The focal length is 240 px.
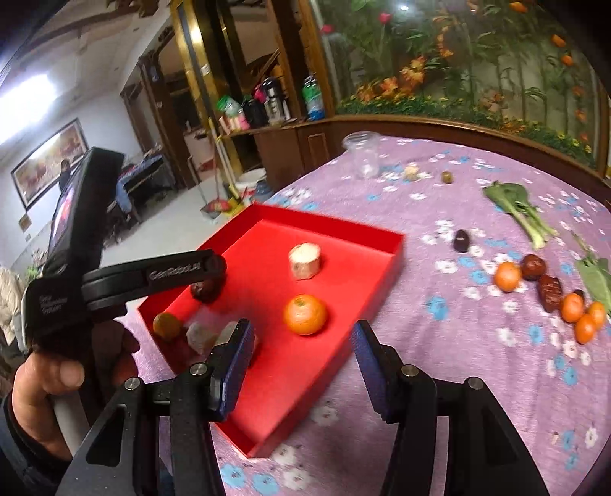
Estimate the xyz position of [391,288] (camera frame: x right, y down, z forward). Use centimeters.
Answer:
(9.3, 2.6, 23.2)

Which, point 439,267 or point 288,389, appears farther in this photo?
point 439,267

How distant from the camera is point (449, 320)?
18.5cm

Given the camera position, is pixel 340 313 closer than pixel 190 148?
Yes

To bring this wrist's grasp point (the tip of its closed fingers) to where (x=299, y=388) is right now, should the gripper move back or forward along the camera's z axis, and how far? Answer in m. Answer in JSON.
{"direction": "forward", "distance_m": 0.041}

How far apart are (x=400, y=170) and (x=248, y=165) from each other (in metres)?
1.954

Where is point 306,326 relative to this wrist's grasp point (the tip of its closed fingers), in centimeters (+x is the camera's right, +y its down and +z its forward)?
(0.2, 1.6, 6.1)

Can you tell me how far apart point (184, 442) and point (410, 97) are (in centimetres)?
149.9

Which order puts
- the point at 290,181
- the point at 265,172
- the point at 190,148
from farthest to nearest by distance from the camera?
1. the point at 190,148
2. the point at 265,172
3. the point at 290,181

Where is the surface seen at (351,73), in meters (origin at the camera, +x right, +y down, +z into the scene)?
(0.310, -1.188, 1.080)

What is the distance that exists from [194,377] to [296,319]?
0.417ft

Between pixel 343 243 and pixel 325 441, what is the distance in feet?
0.700

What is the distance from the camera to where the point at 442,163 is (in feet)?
1.466

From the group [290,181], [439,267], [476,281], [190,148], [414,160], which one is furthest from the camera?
[190,148]

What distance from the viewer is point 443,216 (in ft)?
0.988

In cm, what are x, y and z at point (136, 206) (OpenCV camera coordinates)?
(-264.2, -90.6, 297.8)

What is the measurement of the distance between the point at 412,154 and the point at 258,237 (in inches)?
17.80

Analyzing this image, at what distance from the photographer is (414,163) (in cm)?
46.4

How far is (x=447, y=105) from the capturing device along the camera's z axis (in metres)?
0.879

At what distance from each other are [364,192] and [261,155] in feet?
5.027

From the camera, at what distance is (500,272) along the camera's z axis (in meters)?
0.184

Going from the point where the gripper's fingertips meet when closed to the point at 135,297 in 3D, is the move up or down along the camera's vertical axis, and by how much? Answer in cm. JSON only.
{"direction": "up", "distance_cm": 2.0}

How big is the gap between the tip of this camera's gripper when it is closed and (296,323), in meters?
0.064

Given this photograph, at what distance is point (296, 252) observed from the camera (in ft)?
0.829

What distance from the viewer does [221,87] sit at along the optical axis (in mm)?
1552

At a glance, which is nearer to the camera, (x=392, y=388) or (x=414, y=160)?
(x=392, y=388)

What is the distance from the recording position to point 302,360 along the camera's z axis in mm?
189
